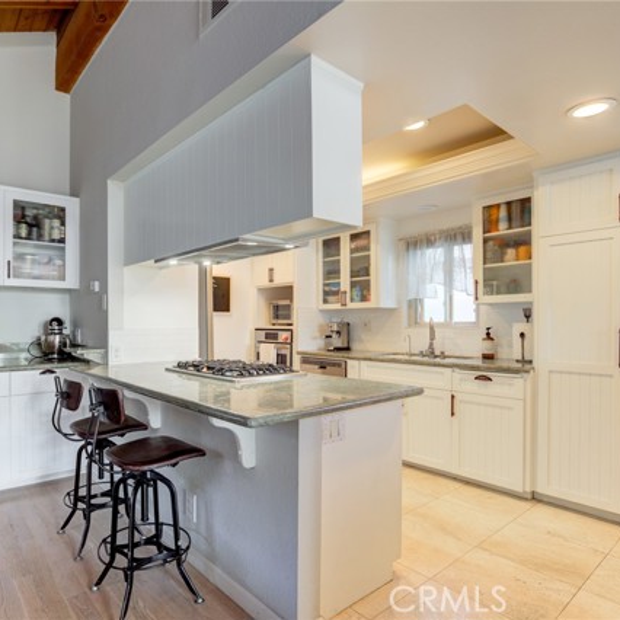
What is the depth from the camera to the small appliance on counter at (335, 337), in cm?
487.1
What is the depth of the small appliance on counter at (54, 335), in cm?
379.5
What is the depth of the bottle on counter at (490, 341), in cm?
366.0
